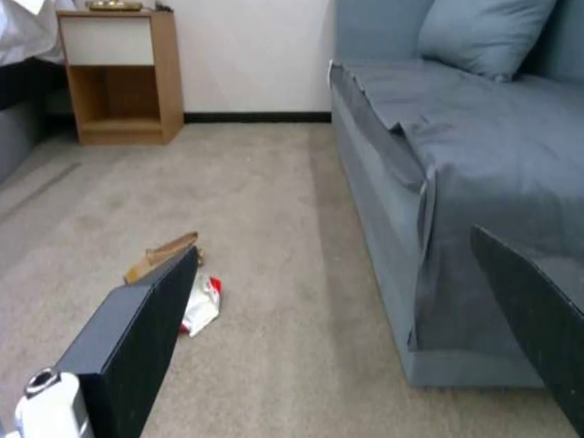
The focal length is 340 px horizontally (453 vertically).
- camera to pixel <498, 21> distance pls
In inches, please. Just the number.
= 40.8
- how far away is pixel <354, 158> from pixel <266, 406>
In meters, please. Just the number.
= 0.544
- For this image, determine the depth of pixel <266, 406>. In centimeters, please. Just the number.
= 56.6
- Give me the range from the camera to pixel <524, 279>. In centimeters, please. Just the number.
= 9.8
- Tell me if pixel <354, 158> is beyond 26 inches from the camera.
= yes
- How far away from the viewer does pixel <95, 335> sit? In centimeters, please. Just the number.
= 7.8
